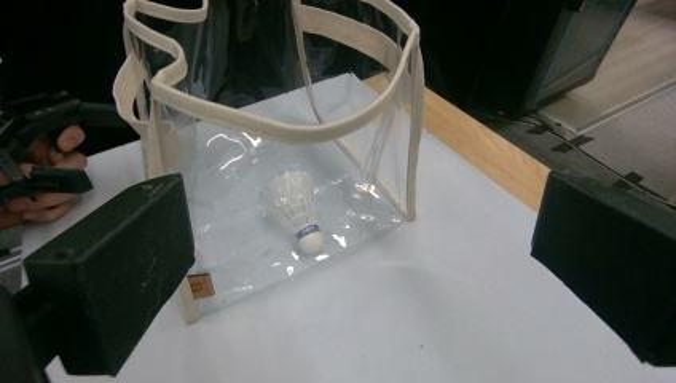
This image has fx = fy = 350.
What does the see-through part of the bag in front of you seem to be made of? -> Clear plastic
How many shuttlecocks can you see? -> There is one shuttlecock.
Please tell me the depth of the spot at pixel (383, 56) as seen from the camera. (in inches) Leave out the unit. -> 12.7
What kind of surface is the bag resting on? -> A white tabletop with a wooden edge
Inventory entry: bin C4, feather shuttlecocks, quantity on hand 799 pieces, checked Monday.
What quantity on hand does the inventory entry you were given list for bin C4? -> 799 pieces
What is the direct line distance between the shuttlecock at (298, 209) and the spot at pixel (158, 134) (inches)? Leave out the unit. -> 7.8
What's the distance to the shuttlecock at (298, 209) from the camera position (inches)? Leave out the unit. -> 15.1
